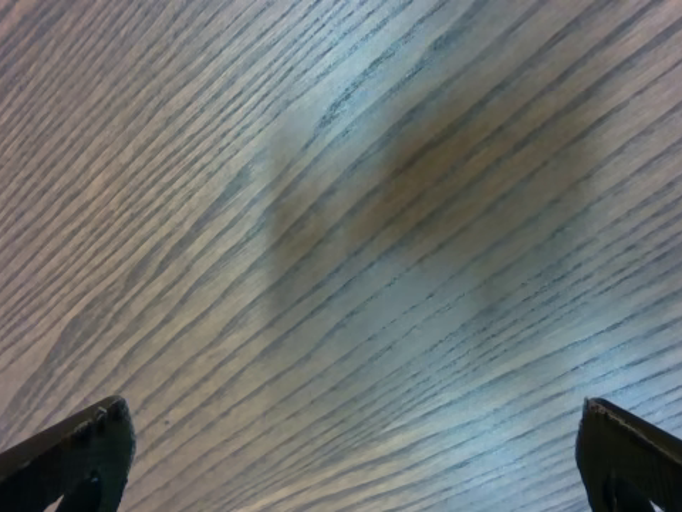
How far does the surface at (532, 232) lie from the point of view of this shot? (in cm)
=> 15.9
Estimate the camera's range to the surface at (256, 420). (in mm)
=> 205
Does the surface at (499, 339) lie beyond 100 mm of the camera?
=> yes
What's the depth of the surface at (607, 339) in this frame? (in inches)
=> 6.5
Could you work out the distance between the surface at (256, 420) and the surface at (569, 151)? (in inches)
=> 6.5
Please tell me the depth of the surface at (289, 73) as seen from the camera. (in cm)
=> 15.7
